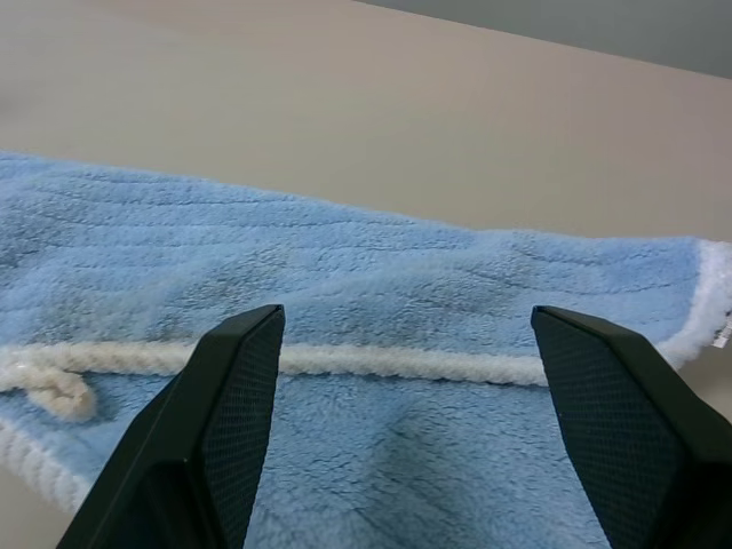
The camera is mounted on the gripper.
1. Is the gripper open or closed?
The gripper is open.
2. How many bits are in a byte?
Eight bits.
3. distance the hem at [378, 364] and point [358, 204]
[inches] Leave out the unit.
3.7
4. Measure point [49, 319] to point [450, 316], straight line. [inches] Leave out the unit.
5.3
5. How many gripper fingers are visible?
Two fingers.
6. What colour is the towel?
The towel is light blue with white edging.
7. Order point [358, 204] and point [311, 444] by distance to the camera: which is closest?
point [311, 444]
